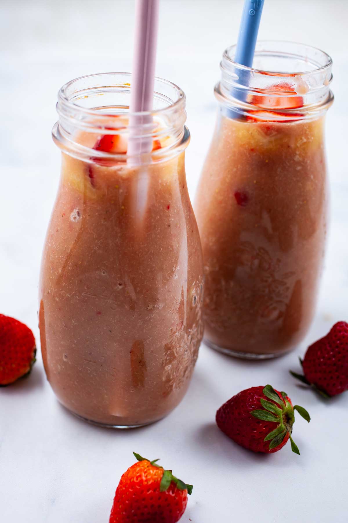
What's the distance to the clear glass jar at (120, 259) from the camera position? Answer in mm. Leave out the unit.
349
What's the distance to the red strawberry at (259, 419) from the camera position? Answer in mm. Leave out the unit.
374
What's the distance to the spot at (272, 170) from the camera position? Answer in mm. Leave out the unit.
393
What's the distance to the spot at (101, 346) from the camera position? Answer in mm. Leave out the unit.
364
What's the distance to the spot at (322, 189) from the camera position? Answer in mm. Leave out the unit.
409
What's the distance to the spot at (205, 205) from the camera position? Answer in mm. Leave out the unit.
414
